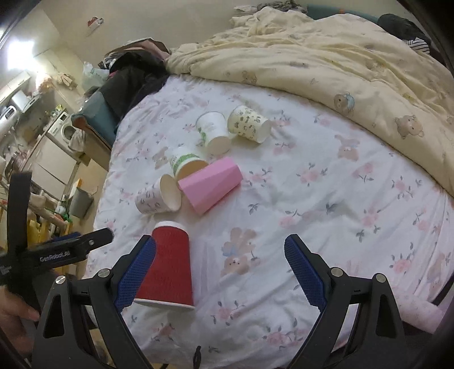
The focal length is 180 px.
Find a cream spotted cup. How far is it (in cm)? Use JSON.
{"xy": [249, 123], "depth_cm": 31.4}
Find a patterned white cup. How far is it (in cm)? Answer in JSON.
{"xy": [157, 198], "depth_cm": 28.2}
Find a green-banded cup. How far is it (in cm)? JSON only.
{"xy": [185, 163], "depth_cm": 28.7}
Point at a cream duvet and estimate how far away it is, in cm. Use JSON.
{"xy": [340, 62], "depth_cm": 30.4}
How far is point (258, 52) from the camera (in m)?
0.421
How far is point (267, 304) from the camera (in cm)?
18.4
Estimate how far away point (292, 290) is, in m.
0.185
